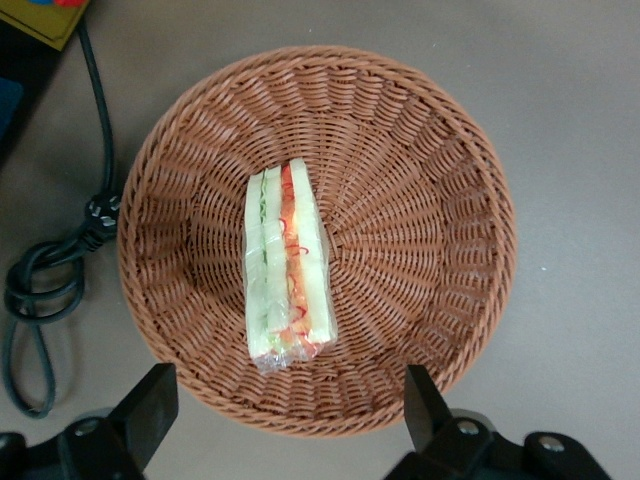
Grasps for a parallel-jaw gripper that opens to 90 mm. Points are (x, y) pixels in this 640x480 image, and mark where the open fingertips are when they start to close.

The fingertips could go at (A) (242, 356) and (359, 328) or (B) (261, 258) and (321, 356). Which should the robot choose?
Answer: A

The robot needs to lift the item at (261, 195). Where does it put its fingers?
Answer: [[234, 291], [338, 284]]

